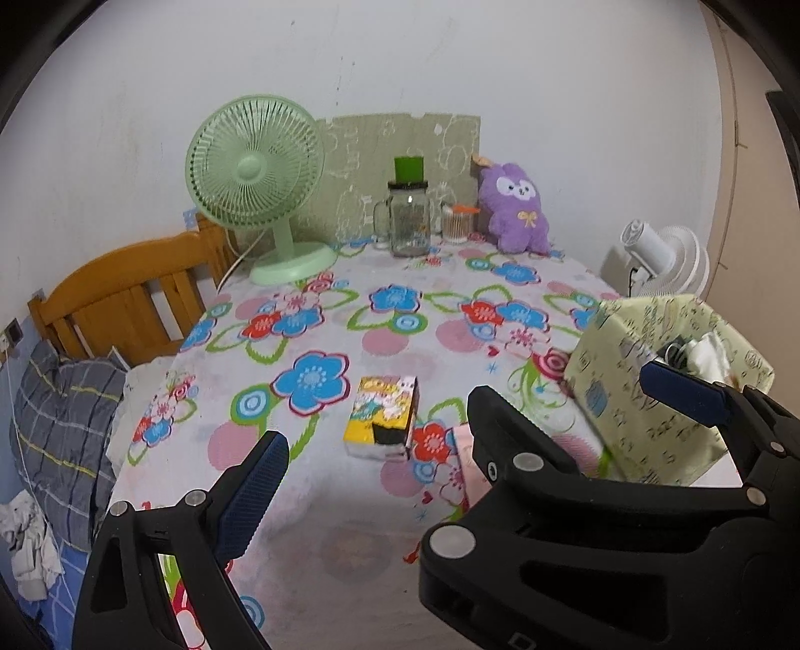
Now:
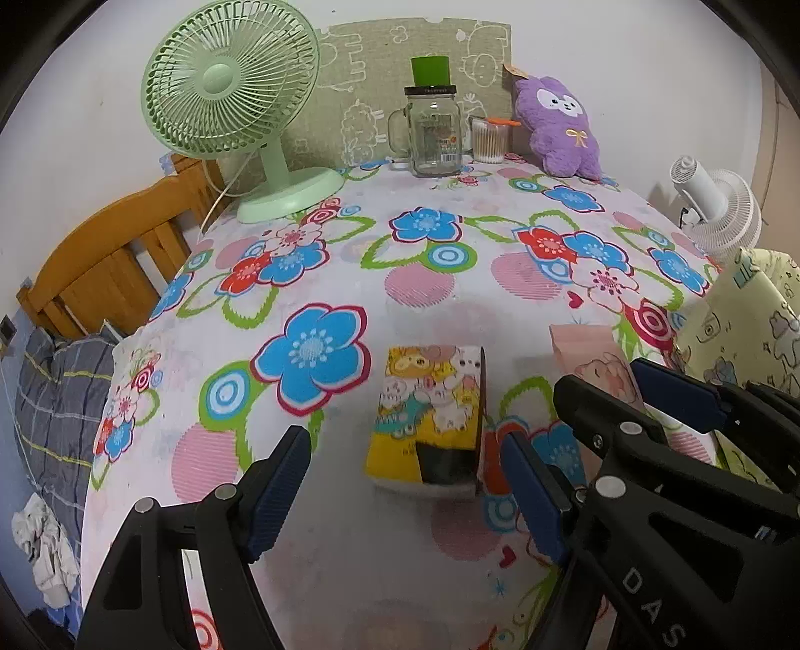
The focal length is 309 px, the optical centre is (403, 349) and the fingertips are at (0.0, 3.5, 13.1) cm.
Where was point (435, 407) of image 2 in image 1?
[385, 407]
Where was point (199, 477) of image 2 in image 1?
[229, 454]
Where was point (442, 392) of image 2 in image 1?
[390, 400]
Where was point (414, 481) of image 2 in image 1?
[370, 442]
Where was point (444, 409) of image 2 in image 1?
[390, 408]
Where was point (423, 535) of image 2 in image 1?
[375, 480]
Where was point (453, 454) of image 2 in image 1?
[392, 430]
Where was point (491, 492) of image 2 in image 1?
[418, 458]
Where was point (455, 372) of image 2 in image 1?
[398, 390]
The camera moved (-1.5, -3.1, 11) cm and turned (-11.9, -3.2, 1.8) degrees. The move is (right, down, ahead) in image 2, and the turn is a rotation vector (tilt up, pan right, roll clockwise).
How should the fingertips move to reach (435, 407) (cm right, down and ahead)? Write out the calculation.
Same point in image 1: (385, 407)
Lens distortion: small
With the camera's turn undone = (385, 407) rotated by (11.9, 3.2, -1.8) degrees = (403, 342)
Parallax in y = 342 − 407 = -65 px
Pixels from centre = 342 − 349 = -7 px
Depth = (focal length × move down − pixels from centre × move ahead) ÷ parallax = (309 × (-3.1) − (-7) × 11) ÷ (-65) = (-957.9 − (-77)) ÷ (-65) = -880.9 ÷ (-65) = 13.6 cm
Right of the camera = (x − centre x) × depth ÷ focal length = (435 − 403) × 13.6 ÷ 309 = 1.4 cm
Down from the camera = (y − centre y) × depth ÷ focal length = (407 − 349) × 13.6 ÷ 309 = 2.6 cm
From the fingertips = (right, down, depth) − fingertips = (1.4, 2.6, 13.6) − (0.0, 3.5, 13.1) = (1.4, -0.9, 0.5) cm
Between the fingers? maybe
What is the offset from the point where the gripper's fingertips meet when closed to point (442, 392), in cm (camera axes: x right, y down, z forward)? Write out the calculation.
Same point in image 1: (390, 400)
Lens distortion: small
With the camera's turn undone = (390, 400) rotated by (11.9, 3.2, -1.8) degrees = (408, 335)
Parallax in y = 335 − 392 = -57 px
Pixels from centre = 335 − 349 = -14 px
Depth = (focal length × move down − pixels from centre × move ahead) ÷ parallax = (309 × (-3.1) − (-14) × 11) ÷ (-57) = (-957.9 − (-154)) ÷ (-57) = -803.9 ÷ (-57) = 14.1 cm
Right of the camera = (x − centre x) × depth ÷ focal length = (442 − 403) × 14.1 ÷ 309 = 1.8 cm
Down from the camera = (y − centre y) × depth ÷ focal length = (392 − 349) × 14.1 ÷ 309 = 2.0 cm
From the fingertips = (right, down, depth) − fingertips = (1.8, 2.0, 14.1) − (0.0, 3.5, 13.1) = (1.8, -1.5, 1.0) cm
Between the fingers? maybe
